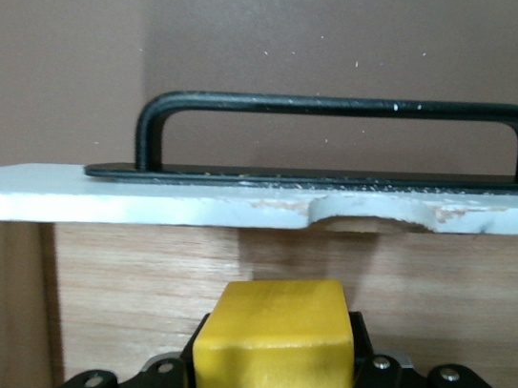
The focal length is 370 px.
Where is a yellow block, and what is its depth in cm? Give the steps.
Position in the image: (274, 348)
Edges: (193, 351), (353, 351)
Apparent size = 353 - 193 = 160 px
Real size ≈ 5.0 cm
Depth = focal length · real size / apparent size = 370 · 5.0 / 160 = 11.6 cm
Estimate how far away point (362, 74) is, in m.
0.287
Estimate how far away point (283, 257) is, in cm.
18.4
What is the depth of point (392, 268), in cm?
18.3
